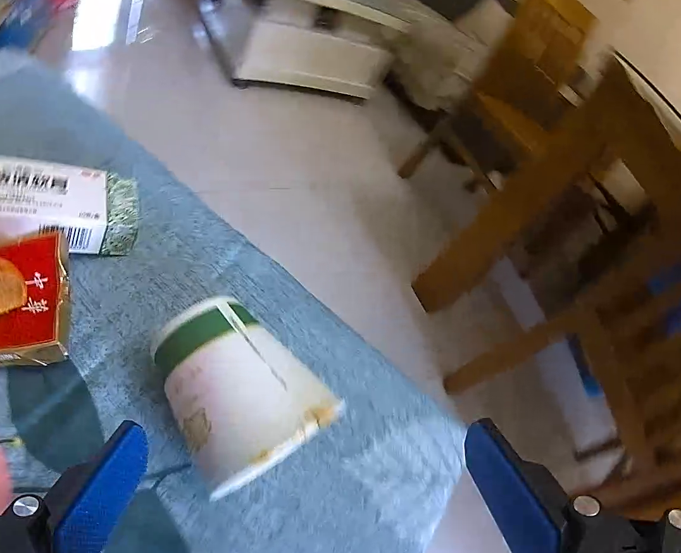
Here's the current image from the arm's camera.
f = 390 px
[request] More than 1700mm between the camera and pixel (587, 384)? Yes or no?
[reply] No.
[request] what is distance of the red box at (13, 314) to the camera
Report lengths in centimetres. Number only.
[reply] 14.2
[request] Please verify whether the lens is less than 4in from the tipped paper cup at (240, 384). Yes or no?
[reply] No.
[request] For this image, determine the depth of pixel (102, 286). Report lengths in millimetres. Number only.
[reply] 194
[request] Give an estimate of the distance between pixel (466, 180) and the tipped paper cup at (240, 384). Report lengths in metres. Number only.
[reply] 1.588
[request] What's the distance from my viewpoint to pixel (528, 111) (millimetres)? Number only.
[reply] 1163
